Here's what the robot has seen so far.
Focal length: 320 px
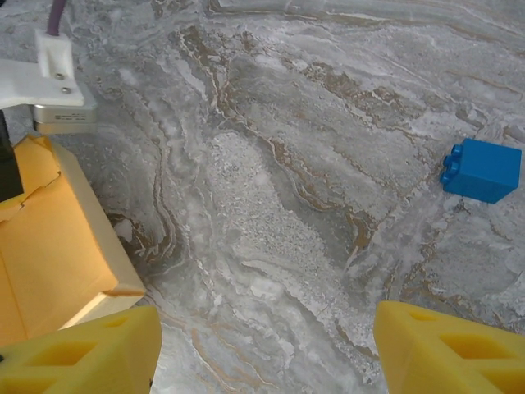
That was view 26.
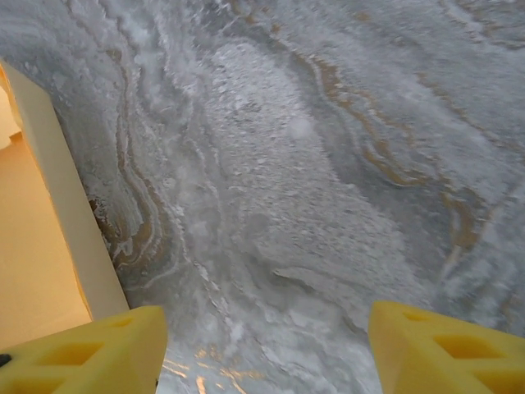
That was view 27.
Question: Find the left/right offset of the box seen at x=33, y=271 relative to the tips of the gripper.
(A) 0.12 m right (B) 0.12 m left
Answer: B

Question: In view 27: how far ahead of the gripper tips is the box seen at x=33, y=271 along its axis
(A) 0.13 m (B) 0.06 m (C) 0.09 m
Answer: B

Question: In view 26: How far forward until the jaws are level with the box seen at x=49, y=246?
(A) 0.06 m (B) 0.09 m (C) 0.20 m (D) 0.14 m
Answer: D

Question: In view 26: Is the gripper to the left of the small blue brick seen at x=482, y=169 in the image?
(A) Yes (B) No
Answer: A

